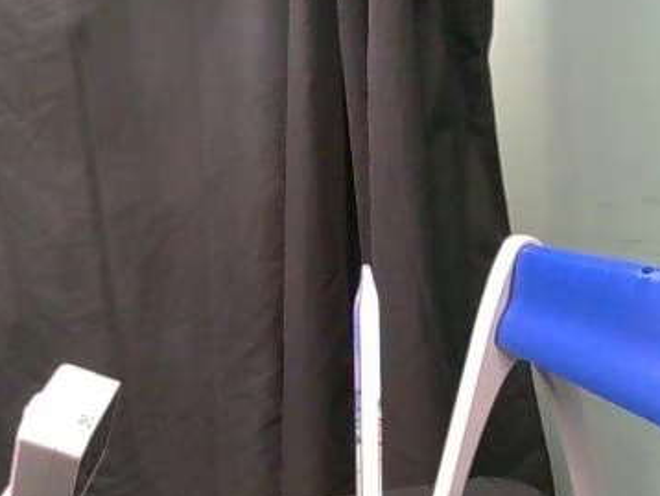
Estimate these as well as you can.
Between the spot at column 319, row 354 and the spot at column 83, row 332, the one lying at greater depth is the spot at column 83, row 332.
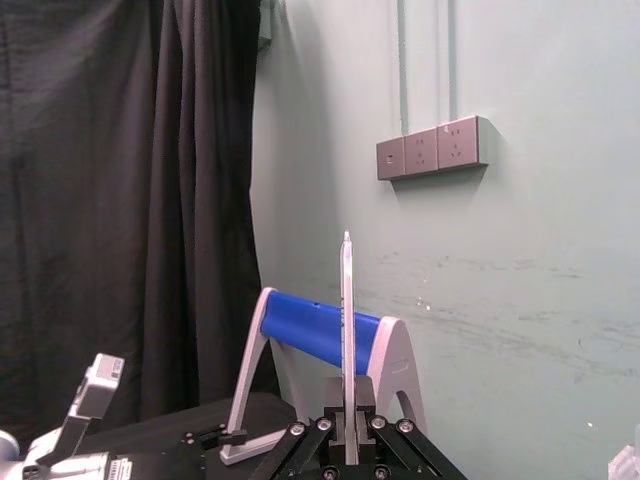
Between the spot at column 108, row 158 and the spot at column 431, row 58, the one lying at greater depth is the spot at column 108, row 158.
